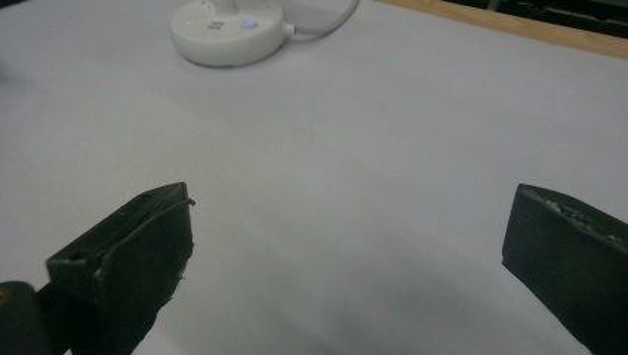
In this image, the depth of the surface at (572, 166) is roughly 22.3 cm.
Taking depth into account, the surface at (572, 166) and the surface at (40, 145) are 39.3 cm apart.
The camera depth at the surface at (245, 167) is 22.8 cm.
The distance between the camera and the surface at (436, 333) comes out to 15.6 cm.
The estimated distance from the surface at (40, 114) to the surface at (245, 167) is 19.5 cm.
